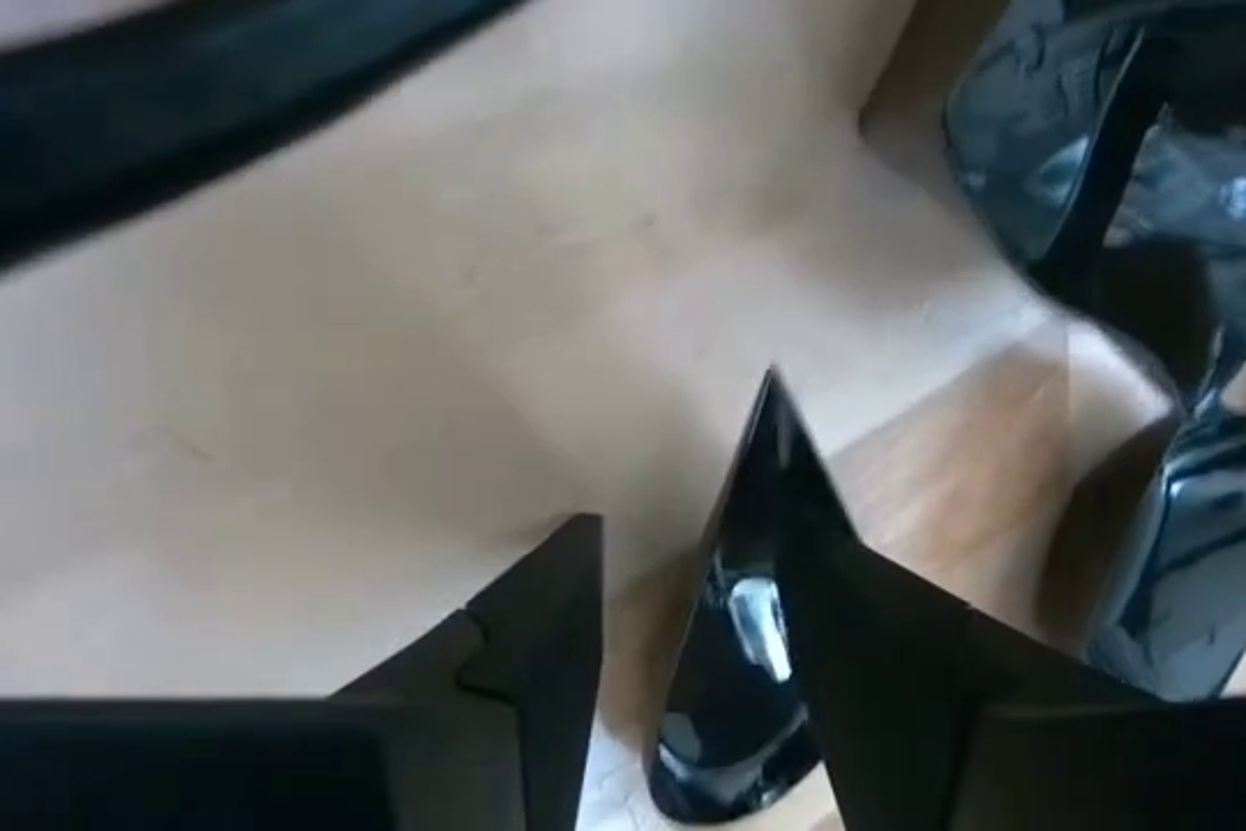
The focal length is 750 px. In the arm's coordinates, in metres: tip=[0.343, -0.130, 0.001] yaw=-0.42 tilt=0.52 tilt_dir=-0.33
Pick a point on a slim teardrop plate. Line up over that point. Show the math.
Slim teardrop plate: at (737, 629)
Spot straight below the gripper: (697, 553)
Error right in the picture ≈ 0.004 m
Error up in the picture ≈ -0.012 m
Picture right, in the arm's axes = (cos(yaw), sin(yaw)) = (cos(-0.42), sin(-0.42)) = (0.913, -0.408)
Picture up, in the arm's axes = (-sin(yaw), cos(yaw)) = (0.408, 0.913)
Move = error right * picture right + error up * picture up = 0.004 * (0.913, -0.408) + (-0.012) * (0.408, 0.913) = (-0.001, -0.013) m
New position = tip + move = (0.343, -0.130) + (-0.001, -0.013) = (0.342, -0.143) m
Length of the move = sqrt((-0.001)^2 + (-0.013)^2) = 0.013 m
Already lined up (within 0.02 m)? 0.013 < 0.02, so yes
